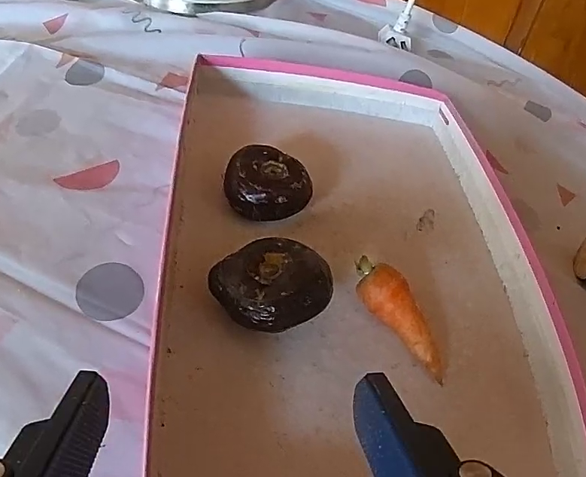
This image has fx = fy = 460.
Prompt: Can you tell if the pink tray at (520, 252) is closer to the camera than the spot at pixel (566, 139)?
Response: Yes.

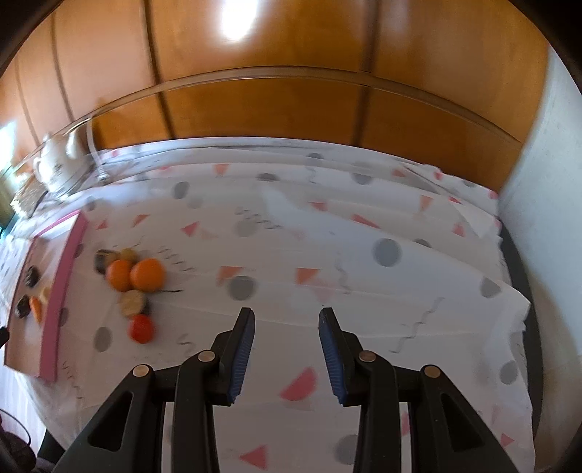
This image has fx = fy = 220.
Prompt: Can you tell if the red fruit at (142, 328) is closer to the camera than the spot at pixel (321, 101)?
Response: Yes.

